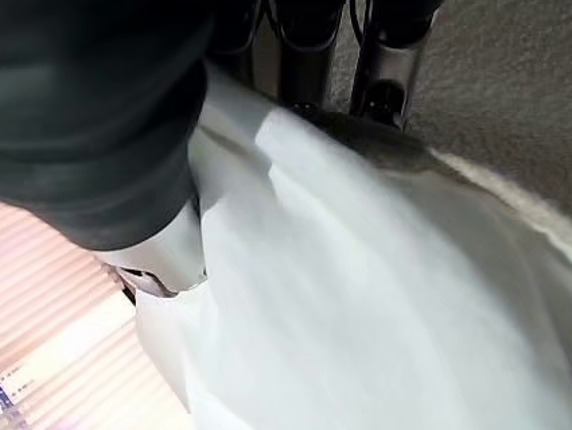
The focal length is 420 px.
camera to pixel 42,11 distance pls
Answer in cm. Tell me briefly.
The depth of pixel 42,11 is 9.0 cm.
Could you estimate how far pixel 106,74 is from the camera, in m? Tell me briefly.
In camera coordinates, pixel 106,74 has a depth of 0.106 m.
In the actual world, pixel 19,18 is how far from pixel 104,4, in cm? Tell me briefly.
Pixel 104,4 lies at a distance from pixel 19,18 of about 1.9 cm.
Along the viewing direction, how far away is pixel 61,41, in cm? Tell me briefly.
The camera is separated from pixel 61,41 by 9.6 cm.
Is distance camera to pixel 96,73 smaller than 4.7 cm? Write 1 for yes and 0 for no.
0
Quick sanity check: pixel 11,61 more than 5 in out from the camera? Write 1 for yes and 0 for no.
0
